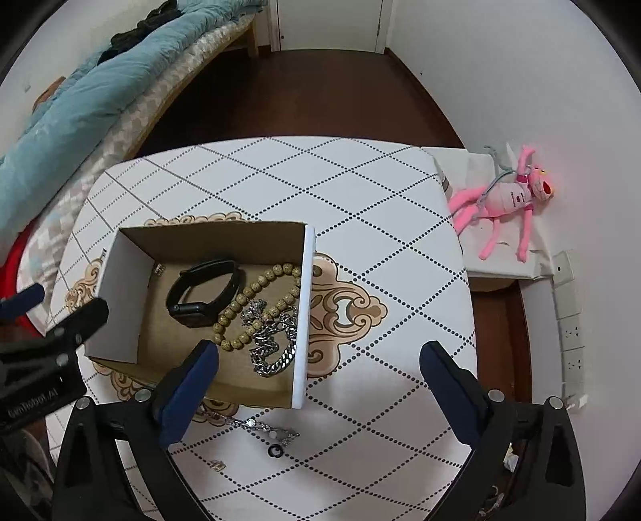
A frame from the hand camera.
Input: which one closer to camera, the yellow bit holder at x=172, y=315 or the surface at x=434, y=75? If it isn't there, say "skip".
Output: skip
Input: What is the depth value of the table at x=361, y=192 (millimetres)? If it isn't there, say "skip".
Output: 264 mm.
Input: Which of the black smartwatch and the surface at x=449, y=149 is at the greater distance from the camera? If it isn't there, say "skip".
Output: The surface at x=449, y=149.
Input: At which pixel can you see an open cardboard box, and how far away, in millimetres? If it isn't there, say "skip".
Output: x=132, y=289, 191 mm
